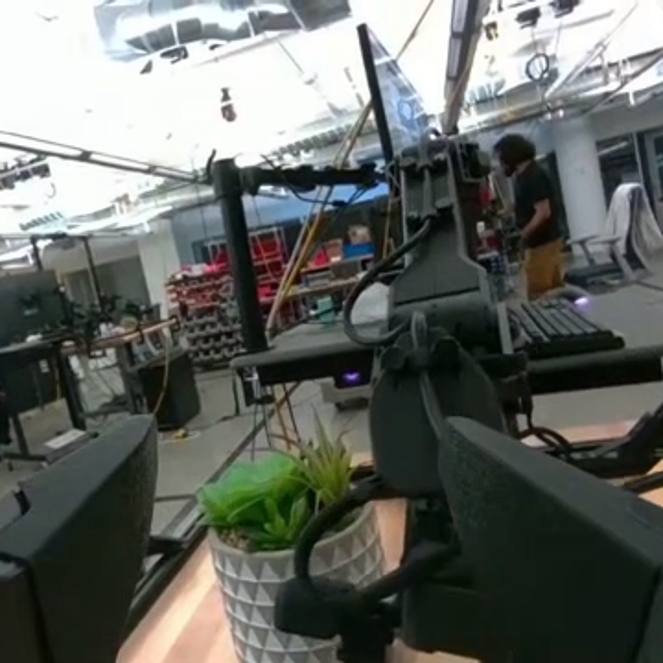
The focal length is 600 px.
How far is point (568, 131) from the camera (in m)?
5.162
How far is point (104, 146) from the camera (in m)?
5.436
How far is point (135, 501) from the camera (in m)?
0.089
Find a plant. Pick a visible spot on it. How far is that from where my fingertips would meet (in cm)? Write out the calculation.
Where the fingertips would meet: pixel (301, 441), depth ~ 11.0 cm
Plant: pixel (260, 503), depth ~ 46.6 cm
Ahead = object depth - fingertip depth = 46.6 - 11.0 = 35.6 cm
Right of the fingertips ~ 0.1 cm
Down from the fingertips ~ 11.1 cm
Distance = sqrt(ahead**2 + right**2 + down**2) = sqrt(35.6**2 + 0.1**2 + 11.1**2) = 37.3 cm
